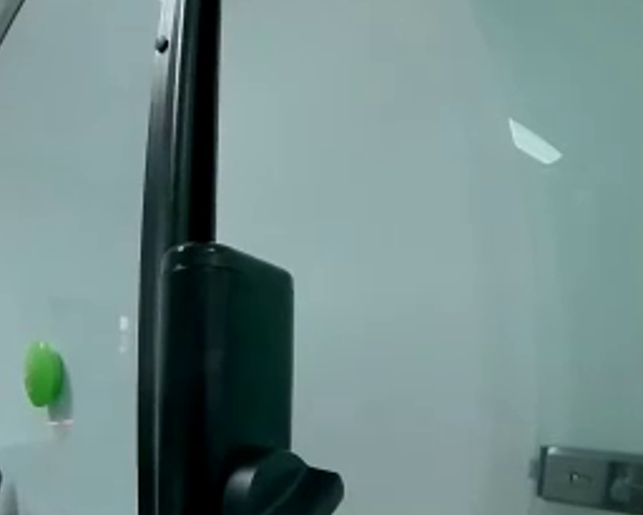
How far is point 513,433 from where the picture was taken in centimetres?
49.7

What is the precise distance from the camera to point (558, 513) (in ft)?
1.376

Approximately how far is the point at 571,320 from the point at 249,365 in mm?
571

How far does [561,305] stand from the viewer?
0.528 metres

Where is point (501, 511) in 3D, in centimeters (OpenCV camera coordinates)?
(28.2, 33.9, 46.0)

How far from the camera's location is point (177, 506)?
0.224 feet

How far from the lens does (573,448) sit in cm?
44.6

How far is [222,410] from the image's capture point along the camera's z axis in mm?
76

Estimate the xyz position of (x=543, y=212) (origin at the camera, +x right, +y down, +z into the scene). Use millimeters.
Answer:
(335, -81, 581)

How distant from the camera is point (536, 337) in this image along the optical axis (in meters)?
0.531

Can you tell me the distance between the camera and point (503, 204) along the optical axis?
2.017ft

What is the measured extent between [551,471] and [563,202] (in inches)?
15.01

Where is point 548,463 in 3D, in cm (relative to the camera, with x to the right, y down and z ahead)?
(32.4, 25.1, 44.7)

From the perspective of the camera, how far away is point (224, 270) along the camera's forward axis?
8.9cm
